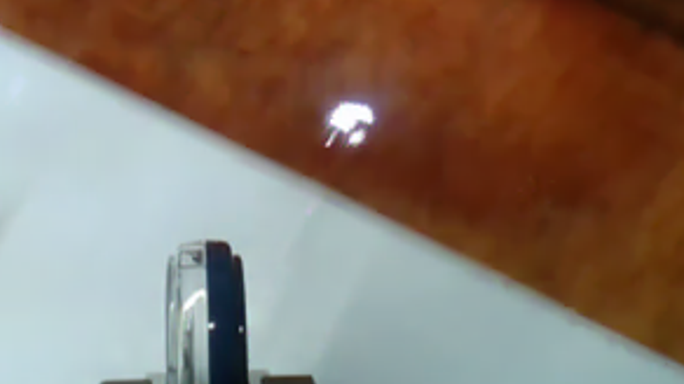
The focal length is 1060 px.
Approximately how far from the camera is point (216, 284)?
6.27 inches

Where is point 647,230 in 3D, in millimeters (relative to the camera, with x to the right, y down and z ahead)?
(89, 11, 327)

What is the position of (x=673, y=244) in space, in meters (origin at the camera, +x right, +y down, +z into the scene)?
(0.096, 0.015, 0.326)

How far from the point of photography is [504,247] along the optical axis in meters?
0.32

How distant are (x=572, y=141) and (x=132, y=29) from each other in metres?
0.14

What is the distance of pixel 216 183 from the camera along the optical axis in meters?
0.32

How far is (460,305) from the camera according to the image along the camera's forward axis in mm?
315

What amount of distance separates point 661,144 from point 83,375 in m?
0.19

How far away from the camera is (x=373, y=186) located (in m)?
0.32

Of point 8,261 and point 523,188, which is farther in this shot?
point 523,188

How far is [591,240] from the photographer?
0.32 metres

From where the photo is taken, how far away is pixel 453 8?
1.117 feet

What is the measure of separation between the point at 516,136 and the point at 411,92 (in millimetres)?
34

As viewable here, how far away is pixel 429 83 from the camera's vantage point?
33.3 cm

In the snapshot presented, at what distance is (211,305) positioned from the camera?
0.513 ft

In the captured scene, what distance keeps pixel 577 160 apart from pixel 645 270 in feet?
0.12

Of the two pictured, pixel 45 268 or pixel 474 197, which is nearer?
pixel 45 268

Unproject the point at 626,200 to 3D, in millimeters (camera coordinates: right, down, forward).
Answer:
(84, 2, 329)

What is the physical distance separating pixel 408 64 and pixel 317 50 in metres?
0.03
